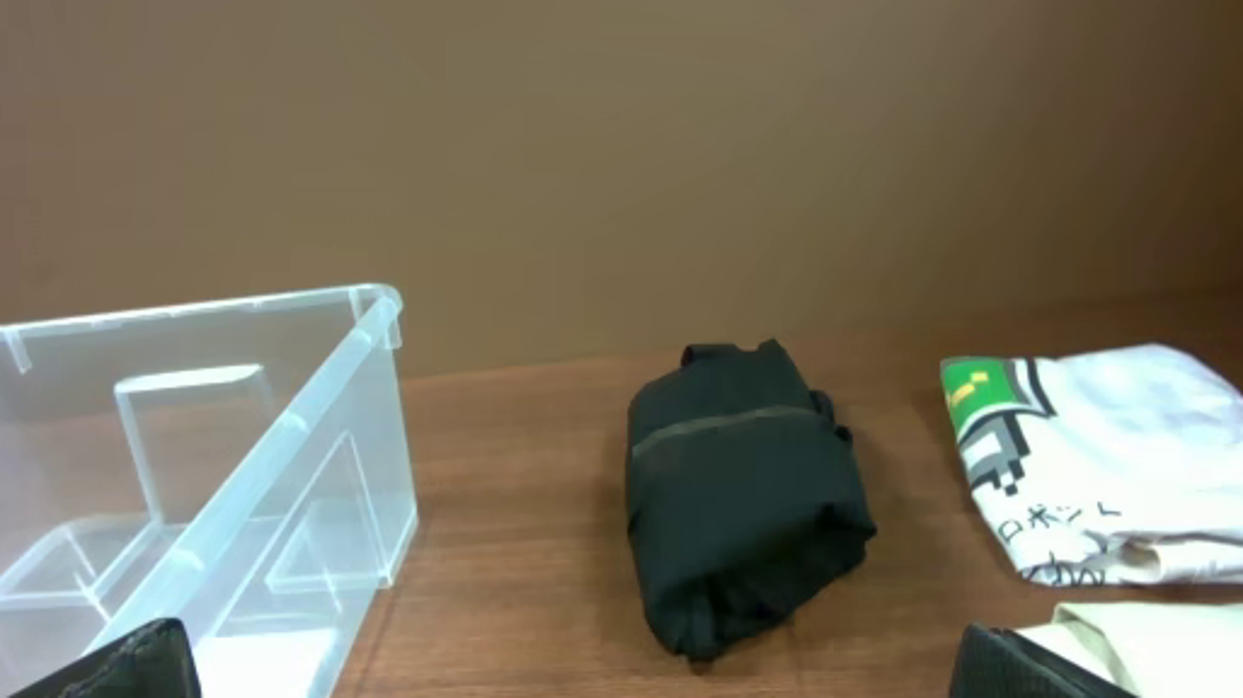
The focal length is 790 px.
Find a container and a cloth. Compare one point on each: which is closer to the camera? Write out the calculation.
Container: at (141, 464), depth ≈ 46.6 cm
Cloth: at (749, 517), depth ≈ 32.1 cm
Depths: 32.1 < 46.6
Answer: cloth
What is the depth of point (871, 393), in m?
0.523
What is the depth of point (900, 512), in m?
0.408
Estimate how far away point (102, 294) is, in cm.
62.5
